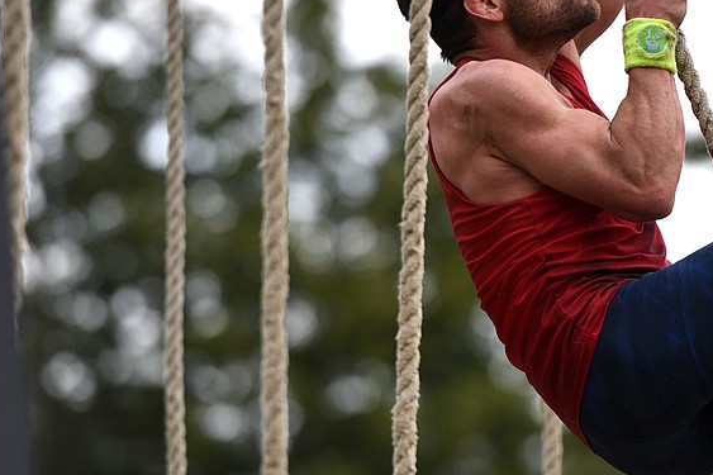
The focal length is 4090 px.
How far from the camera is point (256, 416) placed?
37482 mm

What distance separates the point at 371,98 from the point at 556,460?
2983cm

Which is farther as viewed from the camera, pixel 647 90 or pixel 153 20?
pixel 153 20

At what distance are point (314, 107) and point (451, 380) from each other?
362cm

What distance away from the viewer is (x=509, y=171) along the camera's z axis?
7502mm

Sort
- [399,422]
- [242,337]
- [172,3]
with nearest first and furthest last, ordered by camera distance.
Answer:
[399,422] < [172,3] < [242,337]

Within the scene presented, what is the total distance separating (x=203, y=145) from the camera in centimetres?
4048

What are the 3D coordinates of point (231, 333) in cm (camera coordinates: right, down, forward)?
(-115, 89, 3772)

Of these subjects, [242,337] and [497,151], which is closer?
[497,151]

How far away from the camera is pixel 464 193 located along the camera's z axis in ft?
25.1

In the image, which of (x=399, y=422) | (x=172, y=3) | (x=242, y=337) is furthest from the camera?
(x=242, y=337)

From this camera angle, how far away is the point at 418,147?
249 inches

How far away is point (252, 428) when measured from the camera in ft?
125

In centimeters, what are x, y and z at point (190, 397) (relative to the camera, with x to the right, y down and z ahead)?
(-151, 145, 3724)

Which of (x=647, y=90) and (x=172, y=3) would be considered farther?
(x=172, y=3)

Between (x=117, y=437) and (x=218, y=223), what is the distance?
237cm

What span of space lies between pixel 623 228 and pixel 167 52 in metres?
2.21

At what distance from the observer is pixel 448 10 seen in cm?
796

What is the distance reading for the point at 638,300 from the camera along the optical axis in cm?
715

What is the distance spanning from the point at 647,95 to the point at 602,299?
472mm

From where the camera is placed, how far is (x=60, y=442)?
38694 mm

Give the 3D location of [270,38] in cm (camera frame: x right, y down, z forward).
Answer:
(-13, -30, 613)

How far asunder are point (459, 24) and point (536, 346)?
0.78m
